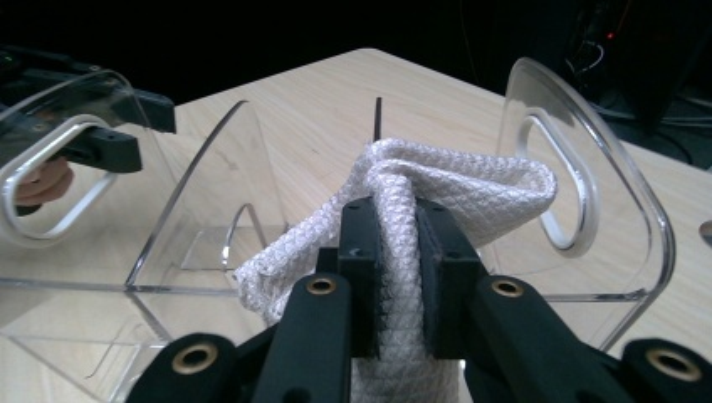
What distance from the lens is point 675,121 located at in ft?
5.155

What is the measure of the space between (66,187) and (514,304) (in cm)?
31.5

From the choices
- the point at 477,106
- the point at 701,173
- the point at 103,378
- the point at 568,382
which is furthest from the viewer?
the point at 477,106

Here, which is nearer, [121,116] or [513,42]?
[121,116]

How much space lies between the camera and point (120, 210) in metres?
0.338

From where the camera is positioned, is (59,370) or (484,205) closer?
(484,205)

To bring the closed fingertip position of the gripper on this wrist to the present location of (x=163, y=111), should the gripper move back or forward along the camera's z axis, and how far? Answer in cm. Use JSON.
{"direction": "forward", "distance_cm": 12.5}

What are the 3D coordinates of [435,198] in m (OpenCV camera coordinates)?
(0.024, -0.001, 0.109)

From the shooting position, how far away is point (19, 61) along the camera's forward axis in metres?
0.224

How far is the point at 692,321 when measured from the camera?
0.229 metres

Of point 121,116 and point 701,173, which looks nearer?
point 121,116

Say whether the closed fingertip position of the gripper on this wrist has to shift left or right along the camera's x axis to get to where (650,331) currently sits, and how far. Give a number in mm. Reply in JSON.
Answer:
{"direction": "right", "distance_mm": 175}

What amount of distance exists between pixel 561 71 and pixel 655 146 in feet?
1.617

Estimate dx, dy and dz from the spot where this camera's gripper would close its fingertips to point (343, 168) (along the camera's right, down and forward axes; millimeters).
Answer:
(-20, -43, 260)

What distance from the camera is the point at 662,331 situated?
225 millimetres

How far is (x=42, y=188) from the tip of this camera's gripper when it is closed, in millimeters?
266

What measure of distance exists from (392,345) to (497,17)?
1.626 meters

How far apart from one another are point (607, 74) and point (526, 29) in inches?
21.09

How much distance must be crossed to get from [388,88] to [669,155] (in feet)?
4.957

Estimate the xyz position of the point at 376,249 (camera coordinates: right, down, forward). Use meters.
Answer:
(0.005, 0.010, 0.078)

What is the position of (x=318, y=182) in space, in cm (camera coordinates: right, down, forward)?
(-3.5, -2.0, 35.5)

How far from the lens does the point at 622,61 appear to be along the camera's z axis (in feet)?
5.023

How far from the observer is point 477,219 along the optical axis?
0.370 ft

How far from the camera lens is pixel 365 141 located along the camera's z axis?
0.407 meters

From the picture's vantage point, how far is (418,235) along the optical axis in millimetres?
91

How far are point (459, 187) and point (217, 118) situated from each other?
42.8 centimetres

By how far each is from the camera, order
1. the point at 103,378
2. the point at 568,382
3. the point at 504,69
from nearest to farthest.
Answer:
1. the point at 568,382
2. the point at 103,378
3. the point at 504,69
